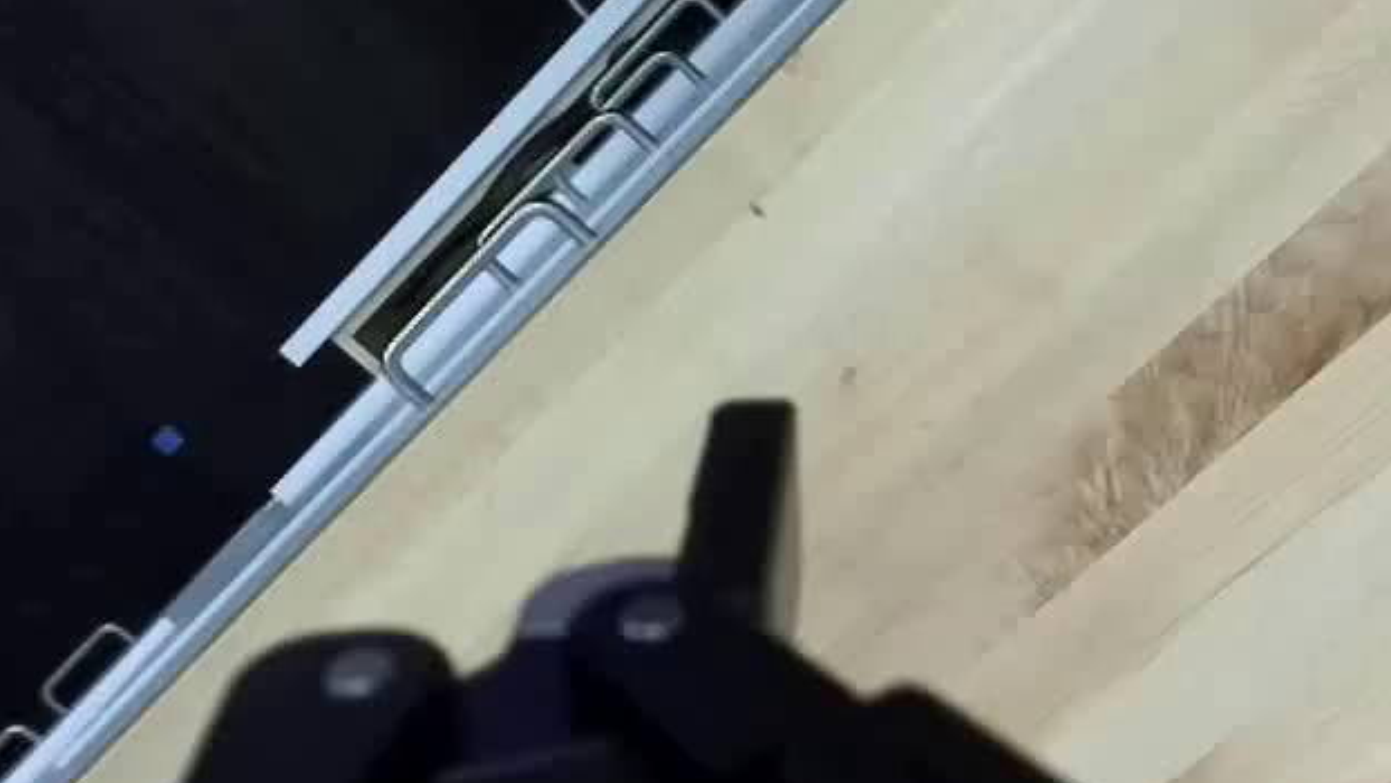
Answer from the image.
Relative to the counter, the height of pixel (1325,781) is 0 mm.
